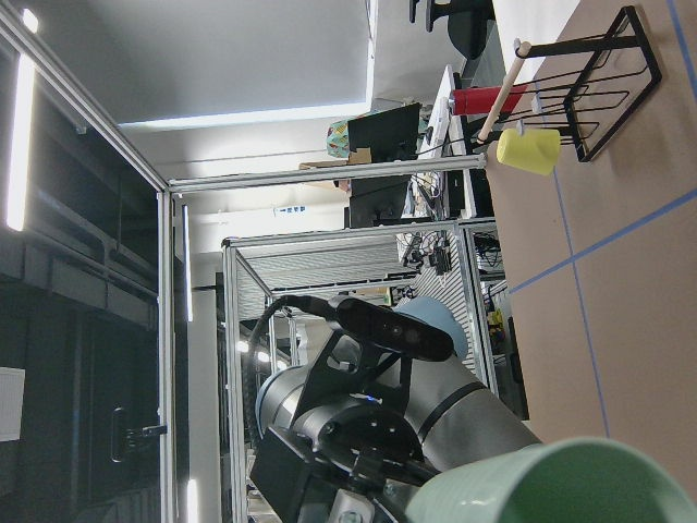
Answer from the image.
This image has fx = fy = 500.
Operator: Compare the depth of the spot at pixel (410, 167) and the spot at pixel (464, 233). Which is farther?
Robot: Out of the spot at pixel (410, 167) and the spot at pixel (464, 233), the one further from the camera is the spot at pixel (464, 233).
Operator: Compare the depth of the spot at pixel (671, 96) and the spot at pixel (619, 187). Which is farther?
Robot: Out of the spot at pixel (671, 96) and the spot at pixel (619, 187), the one further from the camera is the spot at pixel (619, 187).
Operator: Compare the depth of the spot at pixel (601, 196) and the spot at pixel (651, 229). Which is farther?
Robot: Out of the spot at pixel (601, 196) and the spot at pixel (651, 229), the one further from the camera is the spot at pixel (601, 196).
Operator: Could you estimate how far the spot at pixel (486, 402) is from the camera in centimetres?
Robot: Looking through the camera, the spot at pixel (486, 402) is about 39.3 cm away.
